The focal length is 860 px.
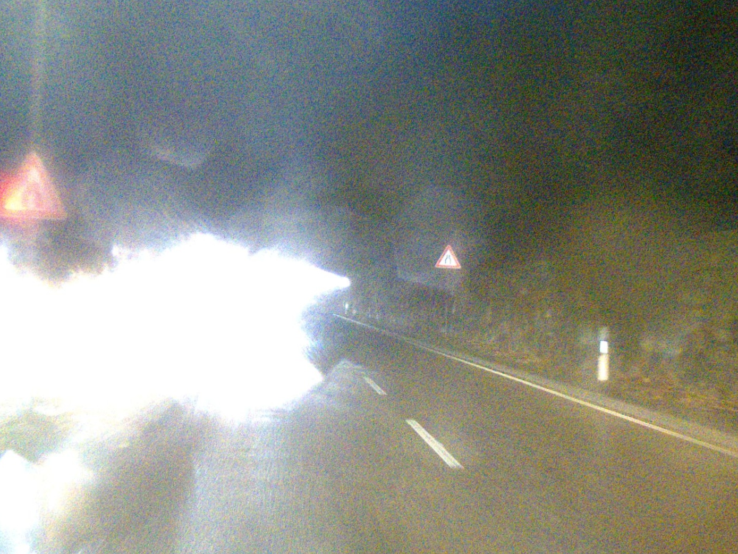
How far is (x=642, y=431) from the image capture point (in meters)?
10.4

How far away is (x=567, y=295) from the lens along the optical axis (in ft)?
61.7

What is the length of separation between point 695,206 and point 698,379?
10.3 metres

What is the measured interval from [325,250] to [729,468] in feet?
196

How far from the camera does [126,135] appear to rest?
10.2 metres

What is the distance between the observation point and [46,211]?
9.94 metres

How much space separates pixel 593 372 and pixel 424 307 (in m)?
19.7

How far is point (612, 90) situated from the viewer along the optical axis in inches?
910

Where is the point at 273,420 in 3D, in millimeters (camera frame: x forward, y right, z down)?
(10611, -1193, 1699)

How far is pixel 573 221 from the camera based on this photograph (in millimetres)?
29742

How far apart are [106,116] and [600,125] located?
1819 cm

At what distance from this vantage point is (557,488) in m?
7.28

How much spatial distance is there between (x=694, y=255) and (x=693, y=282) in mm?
387

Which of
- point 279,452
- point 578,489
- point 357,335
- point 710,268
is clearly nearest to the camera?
point 578,489

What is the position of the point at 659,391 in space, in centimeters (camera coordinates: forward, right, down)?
(1281, 426, 160)

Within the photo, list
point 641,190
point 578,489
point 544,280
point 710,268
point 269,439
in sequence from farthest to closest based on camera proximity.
point 641,190, point 544,280, point 710,268, point 269,439, point 578,489

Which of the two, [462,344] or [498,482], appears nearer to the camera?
[498,482]

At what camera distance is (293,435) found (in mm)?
9456

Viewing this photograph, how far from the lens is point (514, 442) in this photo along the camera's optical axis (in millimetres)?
9420

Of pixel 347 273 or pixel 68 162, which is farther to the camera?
pixel 347 273

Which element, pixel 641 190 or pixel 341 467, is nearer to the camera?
pixel 341 467

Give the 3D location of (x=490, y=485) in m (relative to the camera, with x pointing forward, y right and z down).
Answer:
(7.33, 1.03, 1.69)

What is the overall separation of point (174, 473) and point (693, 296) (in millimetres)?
8799
